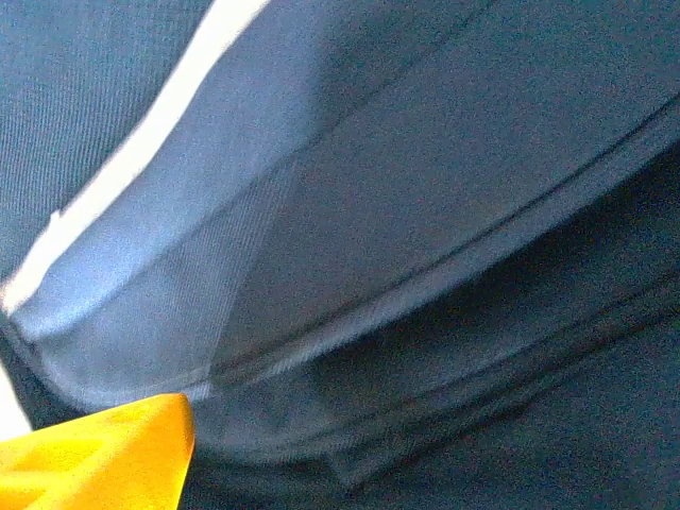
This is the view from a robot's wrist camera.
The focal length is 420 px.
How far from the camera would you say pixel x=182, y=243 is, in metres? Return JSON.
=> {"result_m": 0.136}
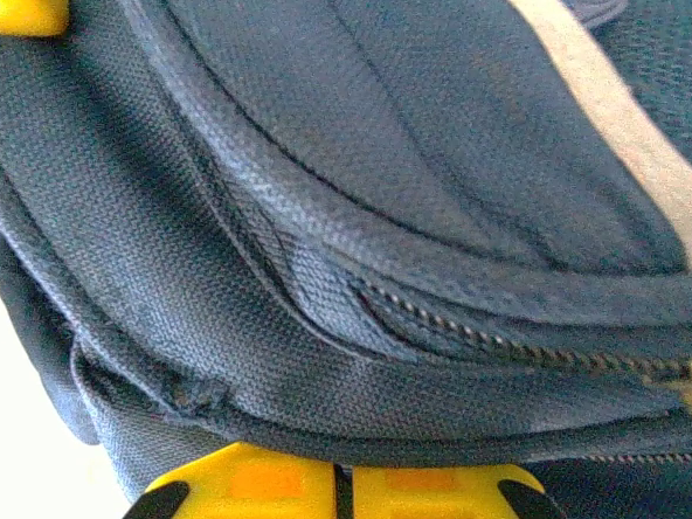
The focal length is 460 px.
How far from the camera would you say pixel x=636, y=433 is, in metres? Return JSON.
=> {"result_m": 0.071}
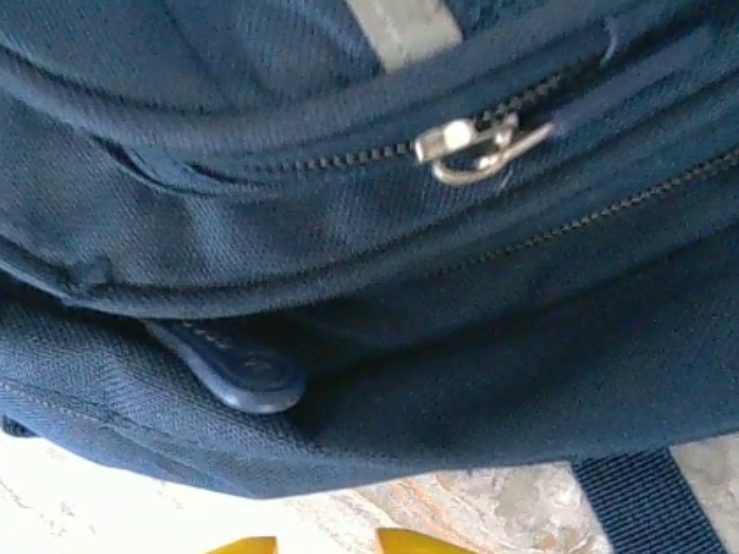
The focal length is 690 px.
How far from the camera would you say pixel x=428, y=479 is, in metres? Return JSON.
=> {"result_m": 0.180}
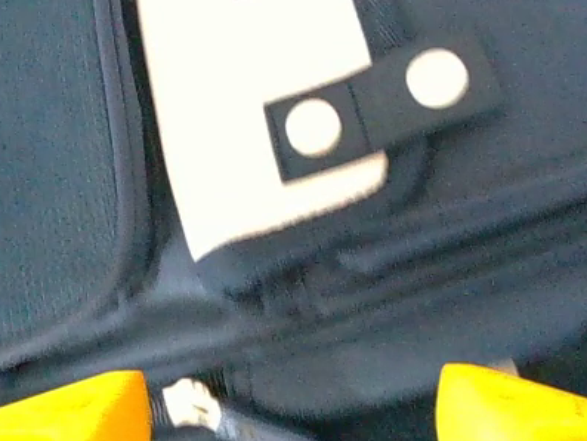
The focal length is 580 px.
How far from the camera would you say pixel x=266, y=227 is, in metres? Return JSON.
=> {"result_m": 0.144}
